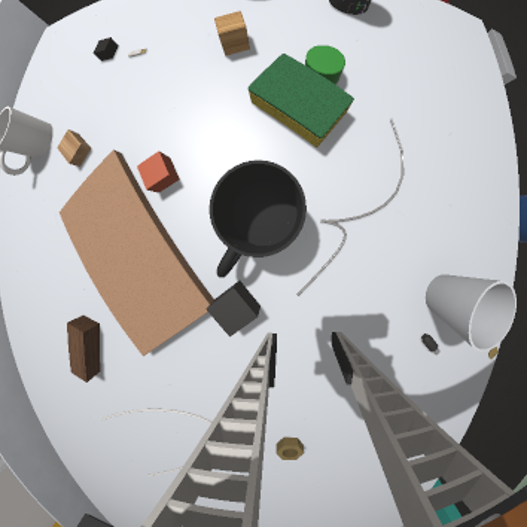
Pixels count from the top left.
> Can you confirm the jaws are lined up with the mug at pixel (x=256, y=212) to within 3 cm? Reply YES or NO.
NO
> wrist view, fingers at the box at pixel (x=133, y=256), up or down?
Up
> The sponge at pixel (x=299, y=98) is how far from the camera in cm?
25.2 cm
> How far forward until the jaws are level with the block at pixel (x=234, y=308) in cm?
13.8 cm
